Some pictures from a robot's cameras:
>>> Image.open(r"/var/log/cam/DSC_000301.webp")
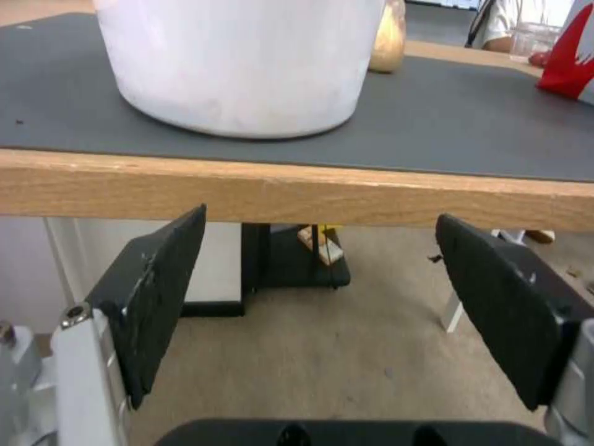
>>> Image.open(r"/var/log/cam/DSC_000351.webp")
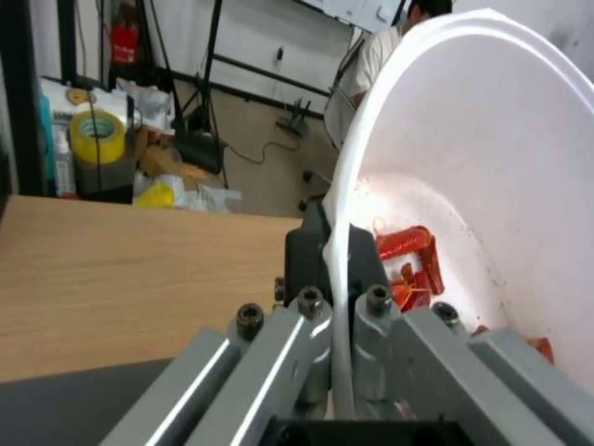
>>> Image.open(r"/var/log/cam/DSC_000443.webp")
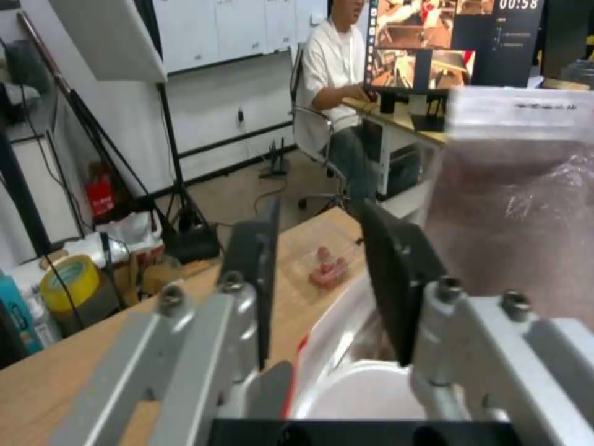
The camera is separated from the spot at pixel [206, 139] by 281.7 cm.
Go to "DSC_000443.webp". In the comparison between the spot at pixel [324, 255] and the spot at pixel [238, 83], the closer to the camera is the spot at pixel [324, 255].
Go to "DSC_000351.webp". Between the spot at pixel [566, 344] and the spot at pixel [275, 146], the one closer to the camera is the spot at pixel [566, 344].
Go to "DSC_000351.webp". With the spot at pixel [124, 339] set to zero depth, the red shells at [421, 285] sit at -24.8 cm.
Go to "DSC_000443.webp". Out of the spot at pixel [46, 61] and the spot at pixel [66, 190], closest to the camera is the spot at pixel [66, 190].
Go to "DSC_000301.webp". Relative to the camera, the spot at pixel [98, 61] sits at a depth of 29.0 cm.
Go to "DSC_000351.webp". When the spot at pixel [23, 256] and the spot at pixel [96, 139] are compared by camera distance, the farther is the spot at pixel [96, 139].
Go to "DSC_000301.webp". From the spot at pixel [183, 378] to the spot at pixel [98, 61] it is 82.7 cm.
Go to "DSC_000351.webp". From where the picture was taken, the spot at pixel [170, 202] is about 163.3 cm away.
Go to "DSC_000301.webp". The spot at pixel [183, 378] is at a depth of 94.2 cm.
